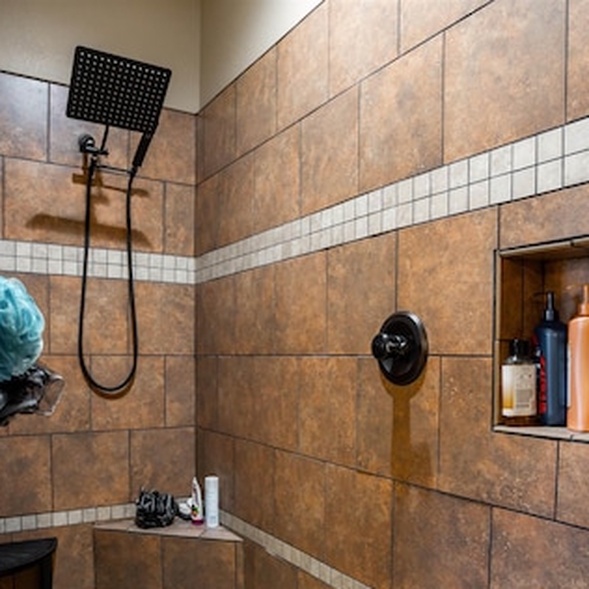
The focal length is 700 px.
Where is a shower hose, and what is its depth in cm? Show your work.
Position in the image: (86, 274)
Edge pixels: (107, 127), (109, 396)
Apparent size = √((109 − 107)² + (396 − 127)²) = 269 px
Real size ≈ 83.8 cm
Depth = focal length × real size / apparent size = 700 × 83.8 / 269 = 218.1 cm
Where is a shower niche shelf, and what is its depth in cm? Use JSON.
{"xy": [565, 284], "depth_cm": 118.2}
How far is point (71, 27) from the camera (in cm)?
205.5
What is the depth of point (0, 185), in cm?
199.1
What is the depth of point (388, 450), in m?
1.439
